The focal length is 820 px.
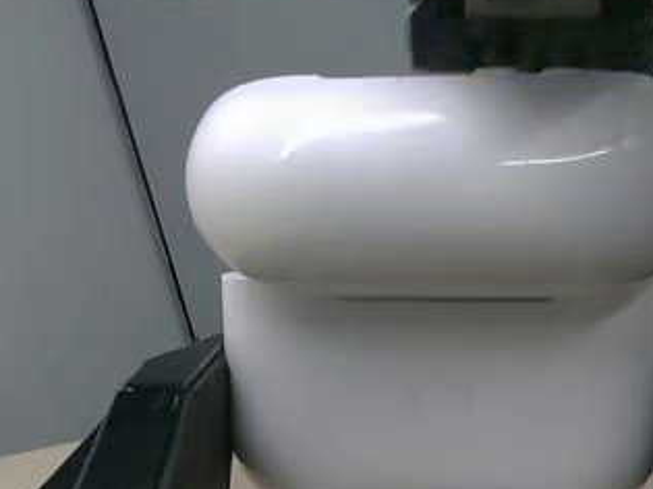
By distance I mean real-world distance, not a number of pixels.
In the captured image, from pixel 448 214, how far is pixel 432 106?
10 millimetres

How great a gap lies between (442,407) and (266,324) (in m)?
0.02

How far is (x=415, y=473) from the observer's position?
85mm

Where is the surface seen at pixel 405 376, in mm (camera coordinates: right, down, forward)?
(8, 14, 84)

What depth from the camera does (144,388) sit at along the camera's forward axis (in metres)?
0.08

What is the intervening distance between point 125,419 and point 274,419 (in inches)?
0.68

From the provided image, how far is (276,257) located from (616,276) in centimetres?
3.2

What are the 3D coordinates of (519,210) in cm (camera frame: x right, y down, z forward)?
(1.7, -0.3, 7.1)

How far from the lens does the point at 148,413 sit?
7.8cm

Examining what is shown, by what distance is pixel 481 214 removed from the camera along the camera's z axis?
7.1 cm

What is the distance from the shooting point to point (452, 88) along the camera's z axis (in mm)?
75

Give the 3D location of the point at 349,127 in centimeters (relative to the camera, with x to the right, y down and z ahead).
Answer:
(0.2, -1.0, 7.4)

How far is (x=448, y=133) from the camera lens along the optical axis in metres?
0.07

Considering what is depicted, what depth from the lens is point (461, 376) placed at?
0.08 meters

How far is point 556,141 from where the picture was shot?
2.79 inches

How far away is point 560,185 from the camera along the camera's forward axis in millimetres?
70

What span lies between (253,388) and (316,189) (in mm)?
26
